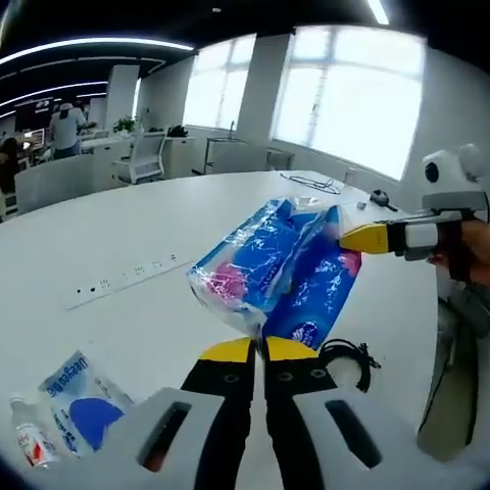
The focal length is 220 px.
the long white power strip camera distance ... 0.33 m
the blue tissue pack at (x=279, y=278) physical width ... 0.10 m
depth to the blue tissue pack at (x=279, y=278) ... 0.14 m
